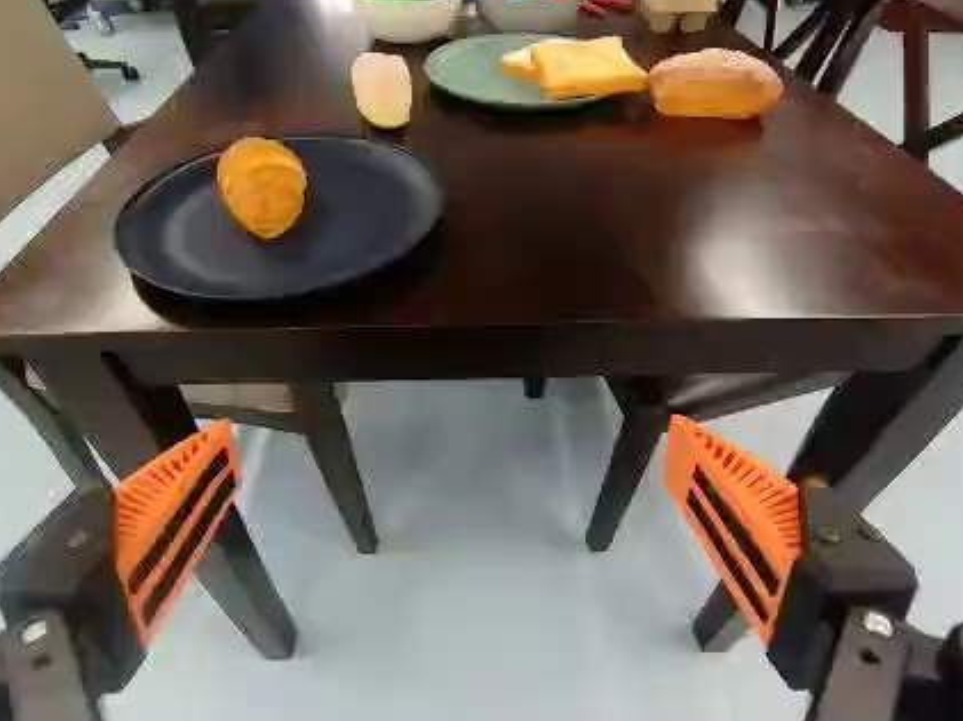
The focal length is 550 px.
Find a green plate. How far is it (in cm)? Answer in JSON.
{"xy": [483, 83], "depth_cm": 65.5}
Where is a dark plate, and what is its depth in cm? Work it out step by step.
Location: (367, 218)
Opposite edges: (120, 257), (437, 186)
Size in pixels = √((437 - 120)² + (257 - 186)²) = 325 px
Physical size ≈ 23.8 cm
Distance from the camera = focal length · physical size / size in pixels = 550 · 23.8 / 325 = 40.3 cm
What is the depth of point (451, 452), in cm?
105.7
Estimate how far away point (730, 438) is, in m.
1.056
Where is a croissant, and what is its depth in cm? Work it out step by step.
Location: (261, 188)
Opposite edges: (223, 200), (304, 173)
Size in pixels = √((304 - 223)² + (200 - 173)²) = 85 px
Physical size ≈ 6.6 cm
Distance from the camera = focal length · physical size / size in pixels = 550 · 6.6 / 85 = 42.7 cm
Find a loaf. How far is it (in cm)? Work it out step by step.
Location: (714, 88)
Opposite edges: (650, 81), (783, 86)
Size in pixels = √((783 - 650)² + (86 - 81)²) = 133 px
Physical size ≈ 13.1 cm
Distance from the camera = focal length · physical size / size in pixels = 550 · 13.1 / 133 = 54.2 cm
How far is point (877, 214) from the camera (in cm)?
44.3
